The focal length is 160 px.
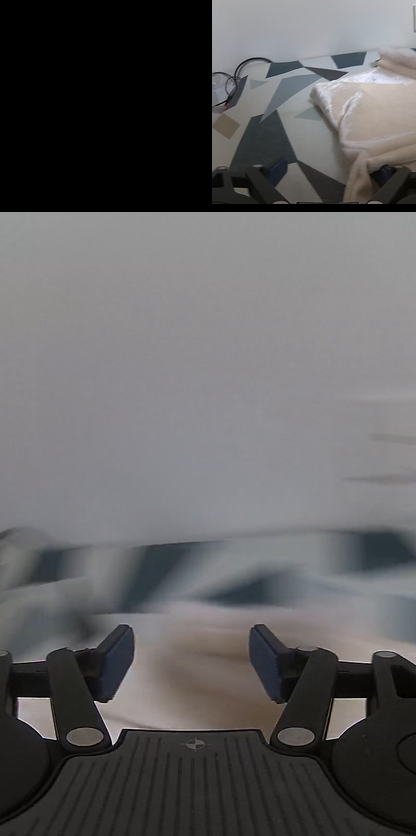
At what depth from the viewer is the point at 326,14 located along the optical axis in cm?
41.7

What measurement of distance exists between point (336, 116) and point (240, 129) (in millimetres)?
174

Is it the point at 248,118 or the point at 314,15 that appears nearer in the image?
the point at 248,118

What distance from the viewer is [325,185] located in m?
0.15

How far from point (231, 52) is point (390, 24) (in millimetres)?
497

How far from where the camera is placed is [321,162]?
179 mm

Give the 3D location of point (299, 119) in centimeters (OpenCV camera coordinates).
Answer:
(-2.2, 2.7, 25.2)

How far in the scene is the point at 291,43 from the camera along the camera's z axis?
0.46 meters

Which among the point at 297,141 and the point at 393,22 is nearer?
the point at 297,141

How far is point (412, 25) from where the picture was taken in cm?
42.1

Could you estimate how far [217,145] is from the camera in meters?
0.24

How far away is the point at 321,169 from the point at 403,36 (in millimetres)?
486

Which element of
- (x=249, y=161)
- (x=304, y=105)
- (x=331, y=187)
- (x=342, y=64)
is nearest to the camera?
(x=331, y=187)

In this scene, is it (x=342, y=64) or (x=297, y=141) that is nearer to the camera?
(x=297, y=141)

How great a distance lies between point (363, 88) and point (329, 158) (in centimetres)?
12.6

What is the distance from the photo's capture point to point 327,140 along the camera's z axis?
20.5cm

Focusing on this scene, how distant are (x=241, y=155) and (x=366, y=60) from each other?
35.6 cm

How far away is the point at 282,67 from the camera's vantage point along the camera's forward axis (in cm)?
45.3

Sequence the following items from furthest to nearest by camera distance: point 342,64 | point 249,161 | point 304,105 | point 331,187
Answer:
1. point 342,64
2. point 304,105
3. point 249,161
4. point 331,187

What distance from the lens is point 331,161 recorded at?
0.581ft

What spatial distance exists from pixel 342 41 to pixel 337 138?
0.34 meters

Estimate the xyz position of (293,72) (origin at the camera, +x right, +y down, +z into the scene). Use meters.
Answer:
(-0.052, -0.075, 0.411)

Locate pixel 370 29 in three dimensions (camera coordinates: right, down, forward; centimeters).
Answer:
(16.3, -22.1, 43.9)
